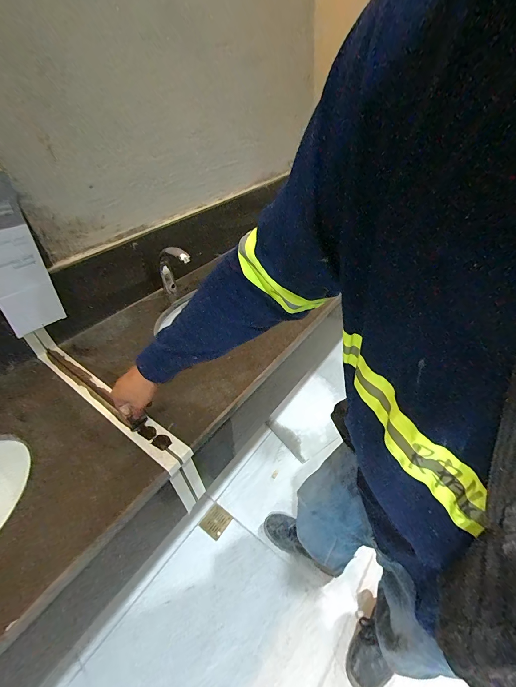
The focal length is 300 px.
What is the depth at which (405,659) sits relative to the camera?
50.7 centimetres

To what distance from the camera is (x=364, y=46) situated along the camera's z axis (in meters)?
0.185

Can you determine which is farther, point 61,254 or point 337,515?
point 61,254

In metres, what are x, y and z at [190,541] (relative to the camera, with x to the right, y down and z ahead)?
(-0.268, 0.786, 1.172)

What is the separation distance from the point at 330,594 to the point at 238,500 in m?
0.464

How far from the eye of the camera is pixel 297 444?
1458 mm

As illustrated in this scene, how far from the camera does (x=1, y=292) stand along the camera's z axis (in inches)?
25.19

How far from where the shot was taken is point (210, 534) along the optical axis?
1191 millimetres

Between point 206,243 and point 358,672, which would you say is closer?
point 358,672

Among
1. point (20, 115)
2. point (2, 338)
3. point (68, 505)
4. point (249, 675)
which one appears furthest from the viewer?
point (249, 675)

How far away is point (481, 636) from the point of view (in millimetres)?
213

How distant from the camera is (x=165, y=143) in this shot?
902 mm

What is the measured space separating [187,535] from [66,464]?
2.678 feet

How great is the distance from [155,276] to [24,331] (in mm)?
449

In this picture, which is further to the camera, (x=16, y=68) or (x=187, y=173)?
(x=187, y=173)

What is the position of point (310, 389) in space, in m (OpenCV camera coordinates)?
(0.287, 0.251, 1.630)

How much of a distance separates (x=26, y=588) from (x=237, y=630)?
847 mm

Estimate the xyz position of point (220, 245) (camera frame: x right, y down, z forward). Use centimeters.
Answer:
(-15.7, -41.2, 124.1)

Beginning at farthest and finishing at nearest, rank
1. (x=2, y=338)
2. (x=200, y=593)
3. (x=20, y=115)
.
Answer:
(x=200, y=593) → (x=2, y=338) → (x=20, y=115)

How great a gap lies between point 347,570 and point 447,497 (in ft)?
3.495

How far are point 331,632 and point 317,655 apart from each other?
7.2cm

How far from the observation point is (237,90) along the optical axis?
1.171 m

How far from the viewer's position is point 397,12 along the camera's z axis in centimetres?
16.9
